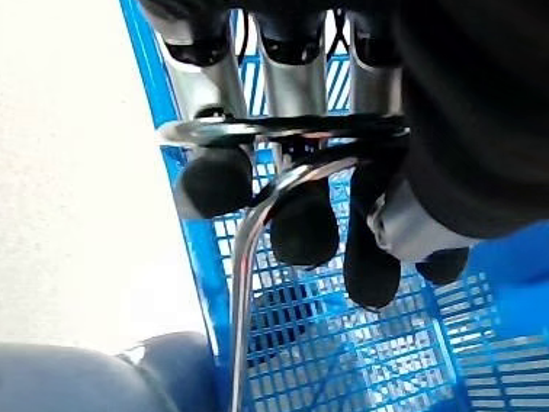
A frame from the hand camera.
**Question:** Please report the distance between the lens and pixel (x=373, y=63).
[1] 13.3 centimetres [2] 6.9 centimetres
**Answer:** 1

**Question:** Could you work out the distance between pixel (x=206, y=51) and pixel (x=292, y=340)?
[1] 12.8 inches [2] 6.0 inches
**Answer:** 1

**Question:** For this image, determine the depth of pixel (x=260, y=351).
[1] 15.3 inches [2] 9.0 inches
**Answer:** 1

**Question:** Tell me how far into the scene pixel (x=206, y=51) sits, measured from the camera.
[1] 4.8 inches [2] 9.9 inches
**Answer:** 1

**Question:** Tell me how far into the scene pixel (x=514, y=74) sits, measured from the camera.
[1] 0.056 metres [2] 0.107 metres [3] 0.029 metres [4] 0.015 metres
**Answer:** 1

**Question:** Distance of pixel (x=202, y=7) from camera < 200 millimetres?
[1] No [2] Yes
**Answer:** 2

